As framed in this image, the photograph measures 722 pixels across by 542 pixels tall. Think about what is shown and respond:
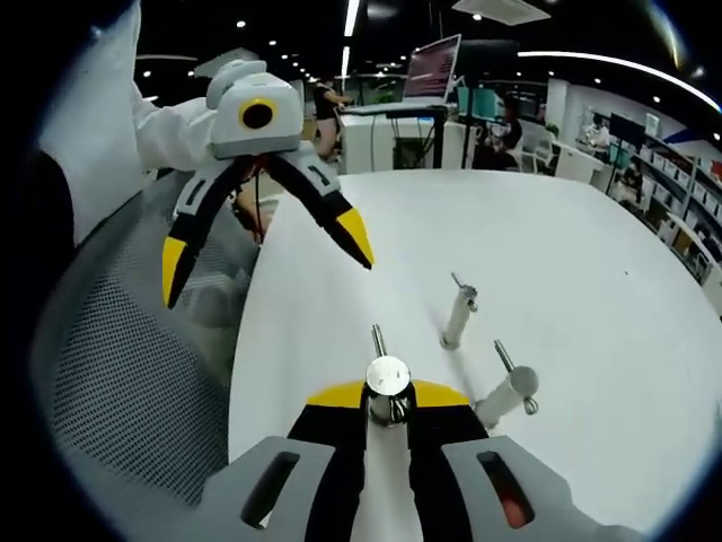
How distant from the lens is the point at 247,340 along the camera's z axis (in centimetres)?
20.1

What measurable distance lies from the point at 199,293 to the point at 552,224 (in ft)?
1.875

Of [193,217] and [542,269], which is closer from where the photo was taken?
[193,217]

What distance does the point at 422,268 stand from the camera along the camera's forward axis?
0.272m

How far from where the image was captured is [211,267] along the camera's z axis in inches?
9.54

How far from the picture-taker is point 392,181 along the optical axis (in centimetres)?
50.0

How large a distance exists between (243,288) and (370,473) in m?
0.258

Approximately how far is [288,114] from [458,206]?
33.7 cm

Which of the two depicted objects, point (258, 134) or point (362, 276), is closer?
point (258, 134)

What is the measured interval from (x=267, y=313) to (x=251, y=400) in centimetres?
9.5

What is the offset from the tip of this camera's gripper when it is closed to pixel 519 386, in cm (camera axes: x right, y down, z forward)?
(7.0, -0.5, -2.8)

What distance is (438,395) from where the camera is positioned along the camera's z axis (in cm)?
9.0

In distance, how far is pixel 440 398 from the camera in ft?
0.290

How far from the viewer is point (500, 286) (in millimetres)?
246

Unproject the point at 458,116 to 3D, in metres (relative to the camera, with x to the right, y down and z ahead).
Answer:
(0.730, -1.405, 1.680)

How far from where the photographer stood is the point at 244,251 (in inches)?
11.69

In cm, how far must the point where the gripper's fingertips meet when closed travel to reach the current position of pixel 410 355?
6.9

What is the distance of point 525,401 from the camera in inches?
3.74

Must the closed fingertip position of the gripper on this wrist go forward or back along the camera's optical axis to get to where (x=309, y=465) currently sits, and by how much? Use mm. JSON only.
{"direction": "back", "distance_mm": 80}

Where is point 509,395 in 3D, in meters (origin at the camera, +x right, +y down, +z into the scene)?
(0.072, 0.064, 0.102)

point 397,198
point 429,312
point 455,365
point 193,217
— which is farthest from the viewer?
point 397,198

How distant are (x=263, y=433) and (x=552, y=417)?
0.227 meters

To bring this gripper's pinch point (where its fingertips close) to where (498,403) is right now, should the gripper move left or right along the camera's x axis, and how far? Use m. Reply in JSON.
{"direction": "right", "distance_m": 0.068}

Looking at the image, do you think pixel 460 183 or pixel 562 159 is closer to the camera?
pixel 460 183

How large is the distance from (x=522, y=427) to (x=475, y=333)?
0.320 feet

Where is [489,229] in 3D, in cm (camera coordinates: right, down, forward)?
(17.6, -7.2, 33.9)

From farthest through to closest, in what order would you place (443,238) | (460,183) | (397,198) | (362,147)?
(362,147), (460,183), (397,198), (443,238)
